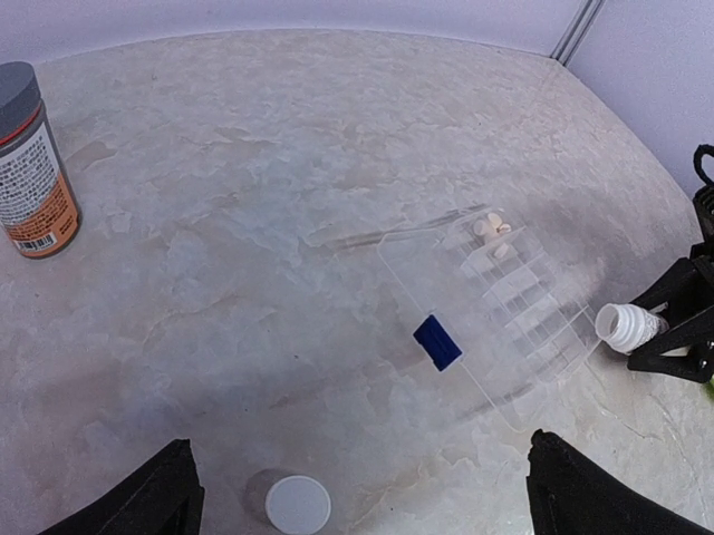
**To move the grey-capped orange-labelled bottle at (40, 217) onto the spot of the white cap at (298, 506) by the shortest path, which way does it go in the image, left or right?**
right

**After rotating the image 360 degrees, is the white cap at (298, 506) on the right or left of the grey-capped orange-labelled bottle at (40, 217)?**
right

